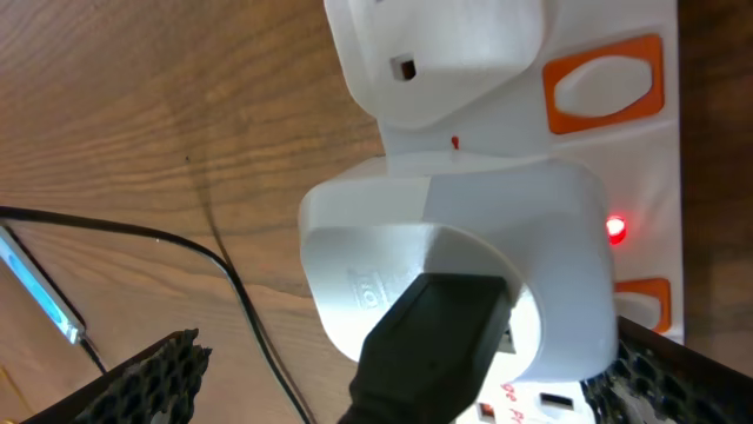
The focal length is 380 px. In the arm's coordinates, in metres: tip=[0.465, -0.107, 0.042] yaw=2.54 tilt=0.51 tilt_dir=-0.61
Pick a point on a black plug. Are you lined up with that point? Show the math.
Black plug: pixel (435, 342)
Spot straight below the gripper: (372, 350)
Gap right in the picture: about 0.023 m
Gap up in the picture: about 0.033 m
Picture right, in the arm's axes = (cos(yaw), sin(yaw)) = (cos(2.54), sin(2.54)) = (-0.824, 0.566)
Picture up, in the arm's axes = (-sin(yaw), cos(yaw)) = (-0.566, -0.824)
Move = gap right * picture right + gap up * picture up = 0.023 * (-0.824, 0.566) + 0.033 * (-0.566, -0.824) = (-0.038, -0.014) m
Target = tip + move = (0.465, -0.107) + (-0.038, -0.014) = (0.427, -0.121) m
Length of the move = sqrt((-0.038)^2 + (-0.014)^2) = 0.040 m
Lined up (within 0.02 m)? 0.040 >= 0.02, so no
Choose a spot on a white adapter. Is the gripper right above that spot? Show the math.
White adapter: pixel (472, 236)
Spot straight below the gripper: (372, 350)
Gap right in the picture: about 0.022 m
Gap up in the picture: about 0.041 m
Picture right, in the arm's axes = (cos(yaw), sin(yaw)) = (cos(2.54), sin(2.54)) = (-0.824, 0.566)
Picture up, in the arm's axes = (-sin(yaw), cos(yaw)) = (-0.566, -0.824)
Move = gap right * picture right + gap up * picture up = 0.022 * (-0.824, 0.566) + 0.041 * (-0.566, -0.824) = (-0.041, -0.021) m
Target = tip + move = (0.465, -0.107) + (-0.041, -0.021) = (0.424, -0.128) m
Length of the move = sqrt((-0.041)^2 + (-0.021)^2) = 0.046 m
Lined up (within 0.02 m)? 0.046 >= 0.02, so no
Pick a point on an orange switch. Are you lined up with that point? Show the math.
Orange switch: pixel (600, 86)
Spot straight below the gripper: (372, 350)
Gap right in the picture: about 0.036 m
Gap up in the picture: about 0.062 m
Picture right, in the arm's axes = (cos(yaw), sin(yaw)) = (cos(2.54), sin(2.54)) = (-0.824, 0.566)
Picture up, in the arm's axes = (-sin(yaw), cos(yaw)) = (-0.566, -0.824)
Move = gap right * picture right + gap up * picture up = 0.036 * (-0.824, 0.566) + 0.062 * (-0.566, -0.824) = (-0.065, -0.031) m
Target = tip + move = (0.465, -0.107) + (-0.065, -0.031) = (0.400, -0.138) m
Length of the move = sqrt((-0.065)^2 + (-0.031)^2) = 0.072 m
Lined up (within 0.02 m)? 0.072 >= 0.02, so no
